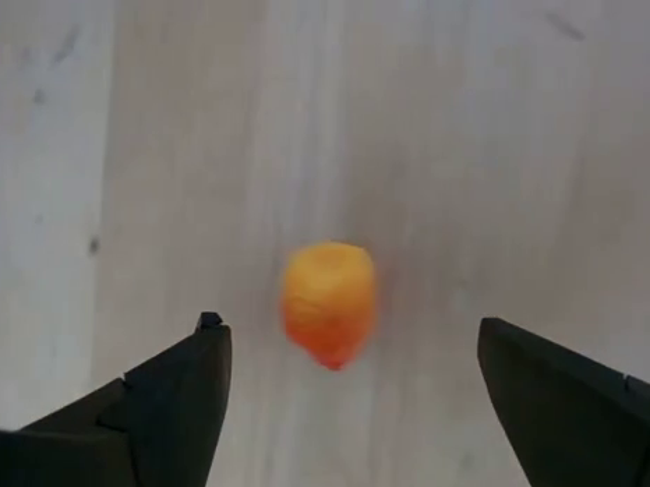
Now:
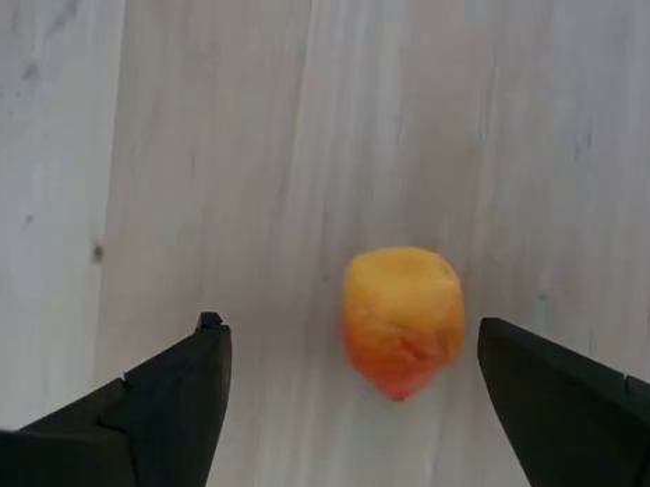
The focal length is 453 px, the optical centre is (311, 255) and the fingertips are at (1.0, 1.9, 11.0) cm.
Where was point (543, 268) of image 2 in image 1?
[460, 258]
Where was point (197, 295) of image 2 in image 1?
[175, 283]
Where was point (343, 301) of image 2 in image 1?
[285, 286]
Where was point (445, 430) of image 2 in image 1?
[377, 395]
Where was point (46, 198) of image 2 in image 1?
[51, 201]
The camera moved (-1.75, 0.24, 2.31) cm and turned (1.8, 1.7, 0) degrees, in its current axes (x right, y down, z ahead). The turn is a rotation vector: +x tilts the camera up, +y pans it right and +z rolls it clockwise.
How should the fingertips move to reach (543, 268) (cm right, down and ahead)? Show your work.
Match in image 1: (460, 258)
Lens distortion: small
With the camera's turn undone = (460, 258) rotated by (-1.8, -1.7, 0) degrees = (445, 272)
Disparity in x = 445 − 543 = -98 px
Pixels from centre = 445 − 311 = 134 px
Depth = (focal length × move right − pixels from centre × move ahead) ÷ disparity = (453 × (-1.75) − 134 × 2.31) ÷ (-98) = (-792.75 − 309.54) ÷ (-98) = -1102.29 ÷ (-98) = 11.2 cm
Right of the camera = (x − centre x) × depth ÷ focal length = (543 − 311) × 11.2 ÷ 453 = 5.7 cm
Down from the camera = (y − centre y) × depth ÷ focal length = (268 − 255) × 11.2 ÷ 453 = 0.3 cm
Offset = (right, down, depth) − fingertips = (5.7, 0.3, 11.2) − (1.0, 1.9, 11.0) = (4.7, -1.6, 0.2) cm
Between the fingers? maybe
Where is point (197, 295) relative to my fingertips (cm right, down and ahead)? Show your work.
Match in image 1: (175, 283)
Lens distortion: small
With the camera's turn undone = (175, 283) rotated by (-1.8, -1.7, 0) degrees = (160, 298)
Disparity in x = 160 − 197 = -37 px
Pixels from centre = 160 − 311 = -151 px
Depth = (focal length × move right − pixels from centre × move ahead) ÷ disparity = (453 × (-1.75) − (-151) × 2.31) ÷ (-37) = (-792.75 − (-348.81)) ÷ (-37) = -443.94 ÷ (-37) = 12.0 cm
Right of the camera = (x − centre x) × depth ÷ focal length = (197 − 311) × 12.0 ÷ 453 = -3.0 cm
Down from the camera = (y − centre y) × depth ÷ focal length = (295 − 255) × 12.0 ÷ 453 = 1.1 cm
Offset = (right, down, depth) − fingertips = (-3.0, 1.1, 12.0) − (1.0, 1.9, 11.0) = (-4.0, -0.8, 1.0) cm
Between the fingers? maybe
